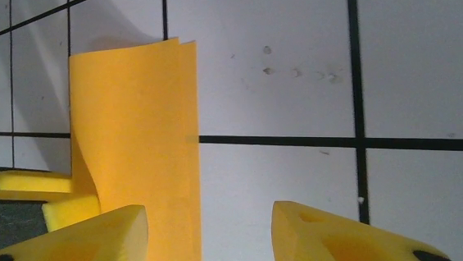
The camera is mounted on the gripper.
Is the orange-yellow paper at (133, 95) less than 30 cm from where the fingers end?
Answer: Yep.
